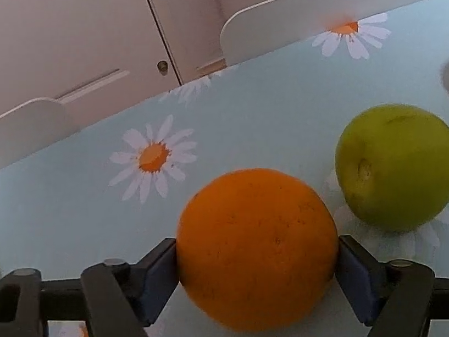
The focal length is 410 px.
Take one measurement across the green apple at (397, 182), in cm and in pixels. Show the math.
True span ≈ 5.2 cm
Edges: (395, 232), (401, 104)
Span in pixels = √((401 − 395)² + (232 − 104)²) = 128 px
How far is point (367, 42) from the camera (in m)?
0.257
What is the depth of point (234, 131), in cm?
22.7
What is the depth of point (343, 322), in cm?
15.5
